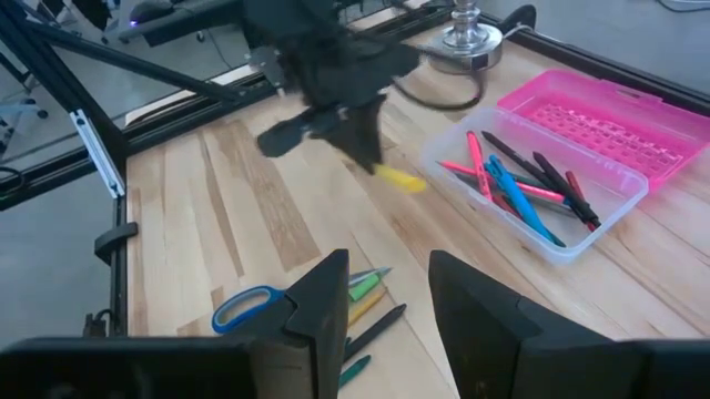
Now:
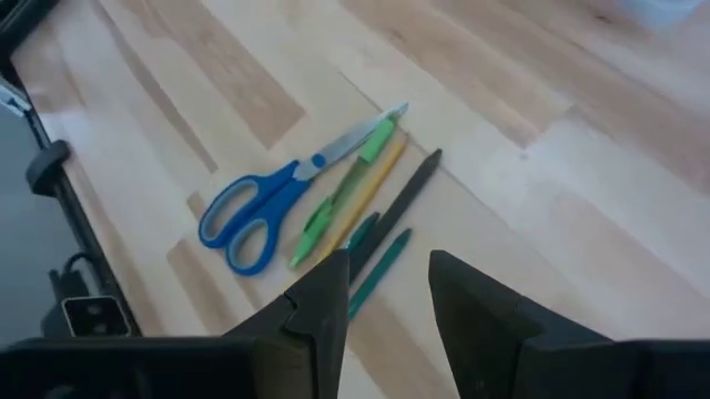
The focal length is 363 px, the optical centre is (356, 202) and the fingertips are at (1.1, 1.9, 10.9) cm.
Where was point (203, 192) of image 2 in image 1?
[226, 289]
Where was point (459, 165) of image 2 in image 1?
[416, 319]
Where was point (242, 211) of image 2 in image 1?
[252, 310]
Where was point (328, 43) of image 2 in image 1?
[350, 214]
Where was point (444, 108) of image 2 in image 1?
[415, 277]
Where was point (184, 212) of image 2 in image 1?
[206, 300]
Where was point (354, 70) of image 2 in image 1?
[362, 235]
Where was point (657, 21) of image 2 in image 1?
[556, 262]
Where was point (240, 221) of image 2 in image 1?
[248, 317]
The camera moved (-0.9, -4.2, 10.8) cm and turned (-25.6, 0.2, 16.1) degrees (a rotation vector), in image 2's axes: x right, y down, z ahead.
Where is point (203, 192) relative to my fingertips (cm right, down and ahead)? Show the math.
In image 1: (226, 289)
Lens distortion: small
Corrected for the turn = (226, 289) rotated by (25.6, -0.2, -16.1) degrees = (234, 159)
Parallax in y = 159 - 192 = -33 px
Pixels from centre = 159 - 202 = -43 px
Depth = (focal length * move down - pixels from centre * move ahead) / parallax = (363 * (-4.2) - (-43) * 10.8) / (-33) = (-1524.6 - (-464.4)) / (-33) = -1060.2 / (-33) = 32.1 cm
Right of the camera = (x - centre x) * depth / focal length = (203 - 356) * 32.1 / 363 = -13.5 cm
Down from the camera = (y - centre y) * depth / focal length = (192 - 202) * 32.1 / 363 = -0.9 cm
Offset = (right, down, depth) - fingertips = (-13.5, -0.9, 32.1) - (1.1, 1.9, 10.9) = (-14.6, -2.8, 21.2) cm
Between the fingers? no
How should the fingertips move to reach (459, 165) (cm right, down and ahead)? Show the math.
In image 1: (416, 319)
Lens distortion: small
Corrected for the turn = (416, 319) rotated by (25.6, -0.2, -16.1) degrees = (420, 134)
Parallax in x = 420 - 459 = -39 px
Pixels from centre = 420 - 356 = 64 px
Depth = (focal length * move right - pixels from centre * move ahead) / parallax = (363 * (-0.9) - 64 * 10.8) / (-39) = (-326.7 - 691.2) / (-39) = -1017.9 / (-39) = 26.1 cm
Right of the camera = (x - centre x) * depth / focal length = (459 - 356) * 26.1 / 363 = 7.4 cm
Down from the camera = (y - centre y) * depth / focal length = (165 - 202) * 26.1 / 363 = -2.7 cm
Offset = (right, down, depth) - fingertips = (7.4, -2.7, 26.1) - (1.1, 1.9, 10.9) = (6.3, -4.6, 15.2) cm
Between the fingers? no
